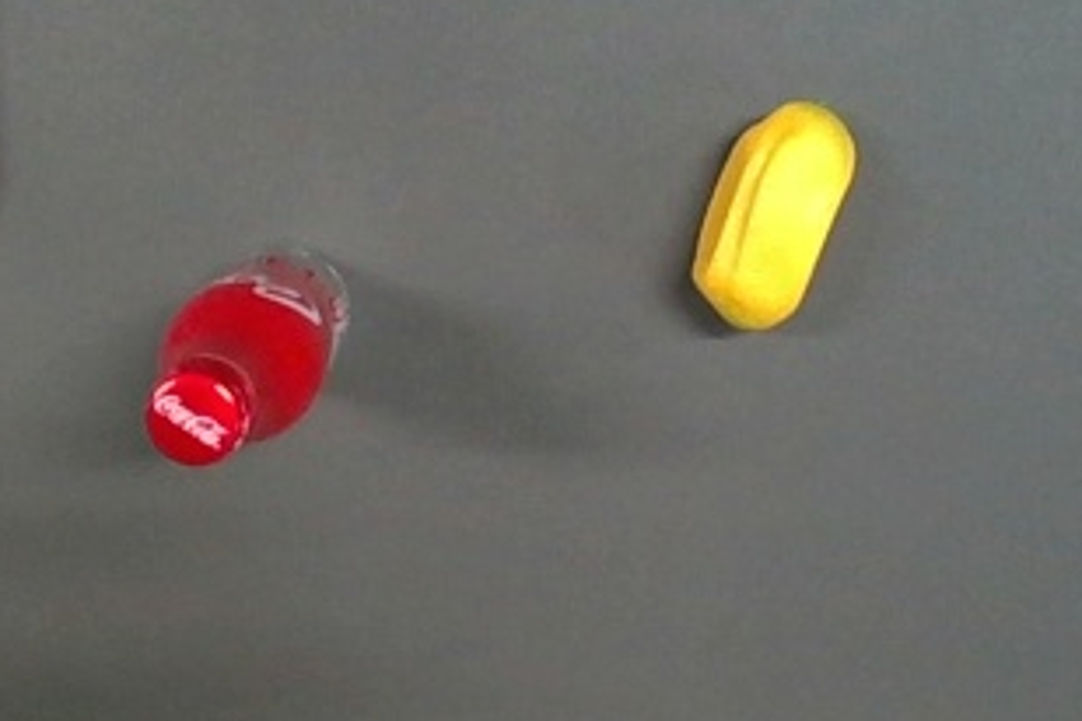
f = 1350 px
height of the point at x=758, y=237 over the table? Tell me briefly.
The point at x=758, y=237 is 43 millimetres above the table.

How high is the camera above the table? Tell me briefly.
The lens's height over the table is 531 millimetres.

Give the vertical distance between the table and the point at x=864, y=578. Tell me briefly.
Relative to the table, the height of the point at x=864, y=578 is 0 millimetres.

